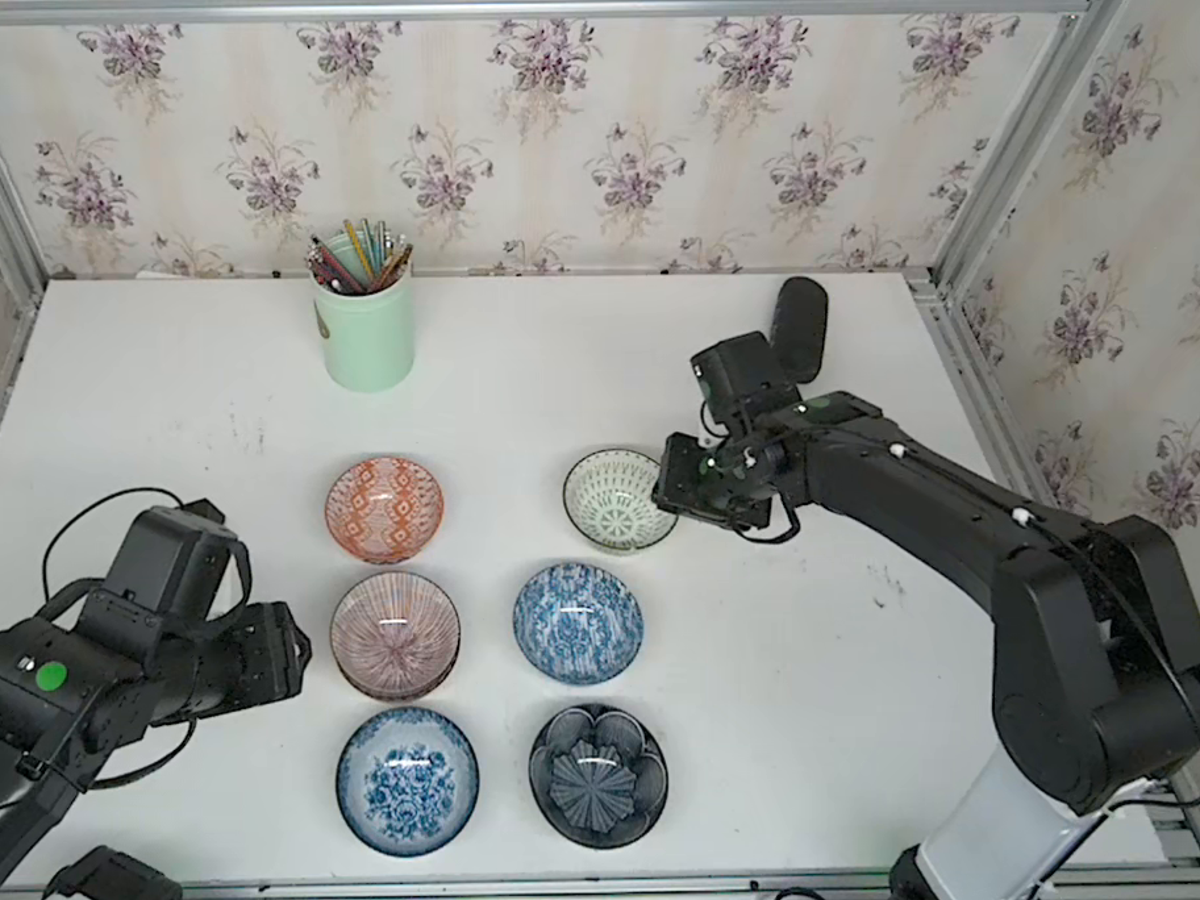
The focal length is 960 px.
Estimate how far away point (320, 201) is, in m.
1.185
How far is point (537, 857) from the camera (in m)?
0.778
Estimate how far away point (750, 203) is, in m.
1.206
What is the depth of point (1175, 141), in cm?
90.9
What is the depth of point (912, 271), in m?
1.268
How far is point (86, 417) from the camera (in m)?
1.095
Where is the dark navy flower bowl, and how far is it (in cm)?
(596, 773), 83.1 cm
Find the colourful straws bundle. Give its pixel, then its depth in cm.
(379, 255), 106.4 cm
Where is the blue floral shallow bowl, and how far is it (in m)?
(408, 779), 0.833 m
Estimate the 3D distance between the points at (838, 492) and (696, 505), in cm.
21.0
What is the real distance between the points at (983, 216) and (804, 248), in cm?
21.0
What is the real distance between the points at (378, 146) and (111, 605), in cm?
71.5
